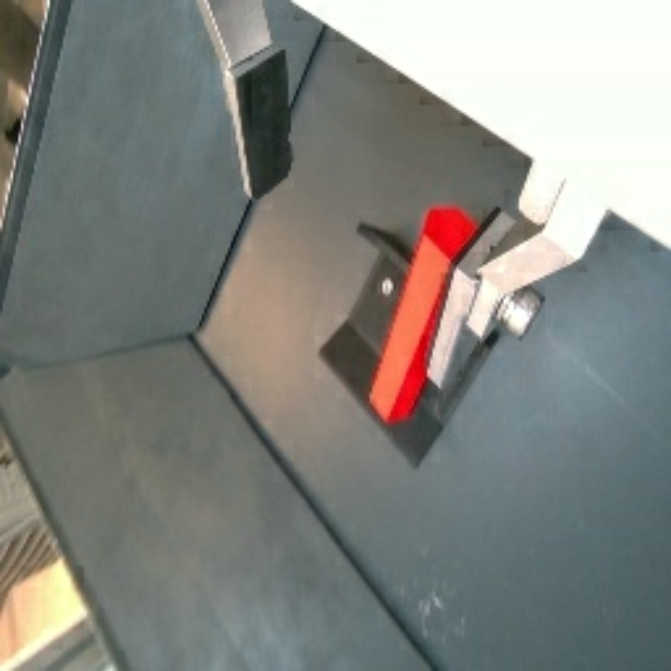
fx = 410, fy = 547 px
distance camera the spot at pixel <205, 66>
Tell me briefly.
The depth of the spot at pixel <205, 66> is 15.6 in.

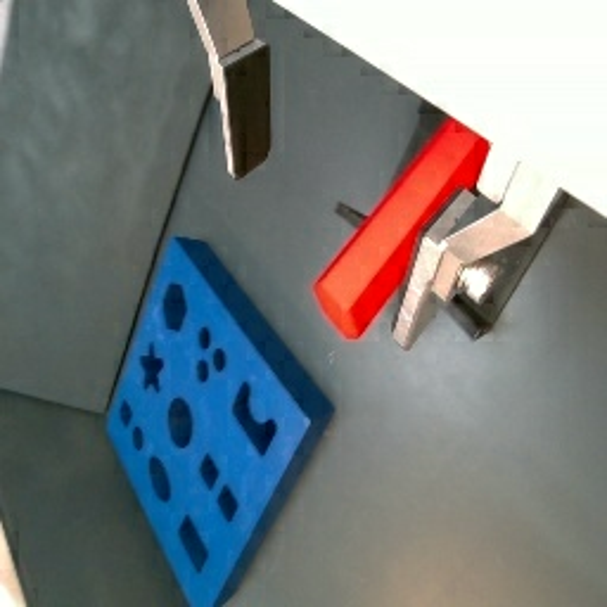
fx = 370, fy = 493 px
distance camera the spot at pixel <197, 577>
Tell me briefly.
The depth of the spot at pixel <197, 577> is 15.6 in.

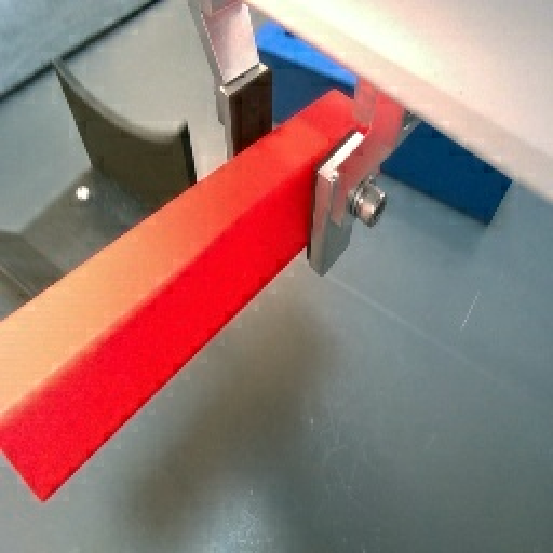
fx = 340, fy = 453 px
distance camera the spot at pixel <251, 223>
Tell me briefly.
The depth of the spot at pixel <251, 223> is 4.2 in.

